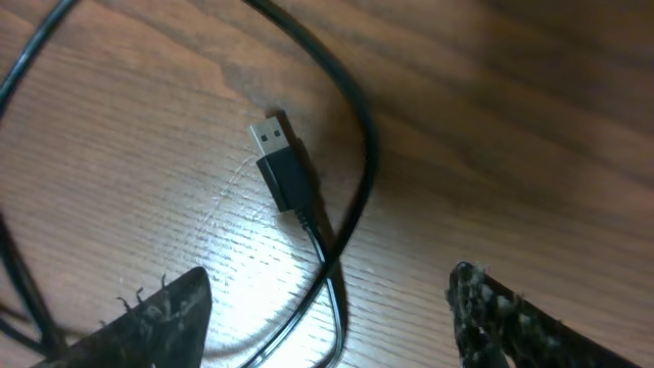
Q1. In a mirrored copy of this image, which would be further right, the USB plug or the wood grain?
A1. the USB plug

Q2. If this picture were projected onto a translucent screen, which side would the wood grain be on for someone watching from behind it: right or left?
A2. left

